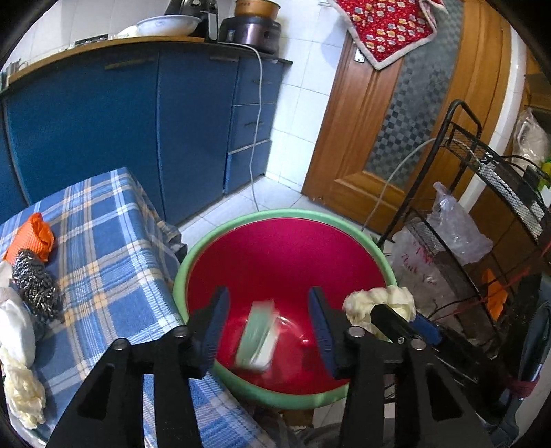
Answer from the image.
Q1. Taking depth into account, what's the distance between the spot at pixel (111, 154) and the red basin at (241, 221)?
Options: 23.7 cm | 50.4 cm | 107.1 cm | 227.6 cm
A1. 50.4 cm

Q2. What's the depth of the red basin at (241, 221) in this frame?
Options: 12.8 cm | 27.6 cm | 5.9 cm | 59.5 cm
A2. 27.6 cm

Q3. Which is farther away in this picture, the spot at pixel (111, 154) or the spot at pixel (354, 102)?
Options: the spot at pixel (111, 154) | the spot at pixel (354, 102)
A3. the spot at pixel (354, 102)

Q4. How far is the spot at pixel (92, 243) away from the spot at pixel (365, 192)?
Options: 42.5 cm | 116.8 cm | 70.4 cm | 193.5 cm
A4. 116.8 cm

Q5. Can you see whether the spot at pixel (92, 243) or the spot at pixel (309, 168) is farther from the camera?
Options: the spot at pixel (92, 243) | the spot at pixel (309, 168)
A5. the spot at pixel (309, 168)

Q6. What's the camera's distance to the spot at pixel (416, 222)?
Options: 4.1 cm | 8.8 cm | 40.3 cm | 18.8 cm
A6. 40.3 cm

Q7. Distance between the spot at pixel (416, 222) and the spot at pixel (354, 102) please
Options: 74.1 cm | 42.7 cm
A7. 74.1 cm

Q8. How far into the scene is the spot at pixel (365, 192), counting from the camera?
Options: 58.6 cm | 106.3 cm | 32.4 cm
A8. 106.3 cm

